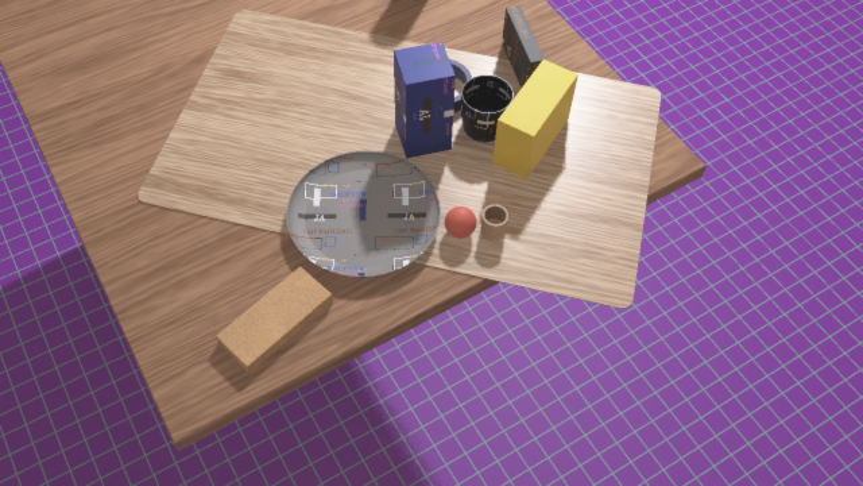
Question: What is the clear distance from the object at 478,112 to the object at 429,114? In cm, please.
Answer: 2.3 cm

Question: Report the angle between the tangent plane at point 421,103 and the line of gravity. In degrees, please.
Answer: 0°

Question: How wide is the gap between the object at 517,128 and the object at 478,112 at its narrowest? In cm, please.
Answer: 0.8 cm

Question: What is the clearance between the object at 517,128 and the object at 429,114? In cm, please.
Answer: 6.3 cm

